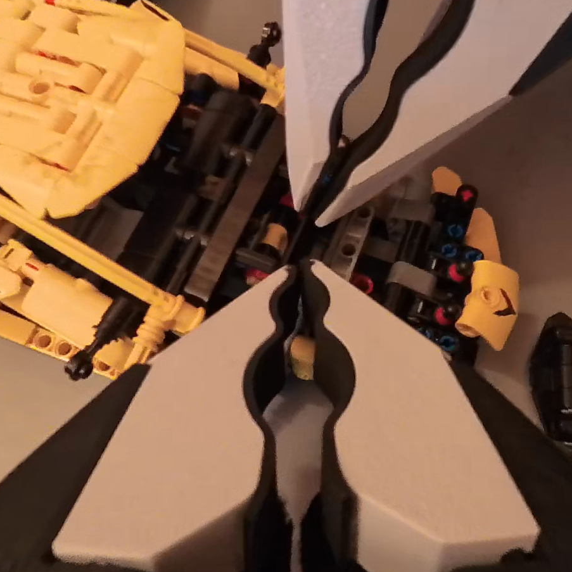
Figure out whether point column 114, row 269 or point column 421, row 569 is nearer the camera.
Point column 421, row 569.
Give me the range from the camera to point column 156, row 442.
79 mm.
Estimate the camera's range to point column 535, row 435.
78 mm.
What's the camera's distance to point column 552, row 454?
75 mm.
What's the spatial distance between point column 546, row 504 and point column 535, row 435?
13 mm.
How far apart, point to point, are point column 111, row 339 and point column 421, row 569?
101 mm.
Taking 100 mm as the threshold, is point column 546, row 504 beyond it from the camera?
Nope.
